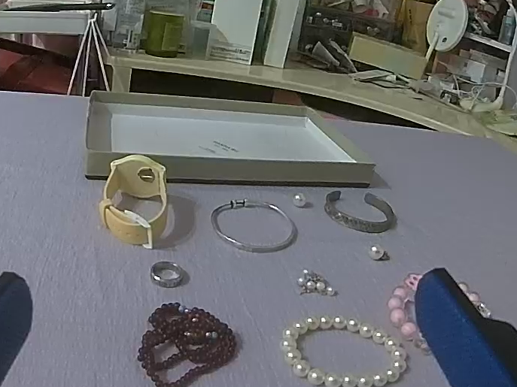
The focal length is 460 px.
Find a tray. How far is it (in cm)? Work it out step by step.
Pixel: (205, 141)
Endpoints: (86, 134), (356, 147)
Apparent size = sqrt((356 - 86)^2 + (147 - 134)^2) = 270 px
Physical size ≈ 30.9 cm
Depth = focal length * physical size / apparent size = 460 * 30.9 / 270 = 52.6 cm
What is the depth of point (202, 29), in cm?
102.6
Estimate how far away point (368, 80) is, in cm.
114.6
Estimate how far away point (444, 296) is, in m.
0.095
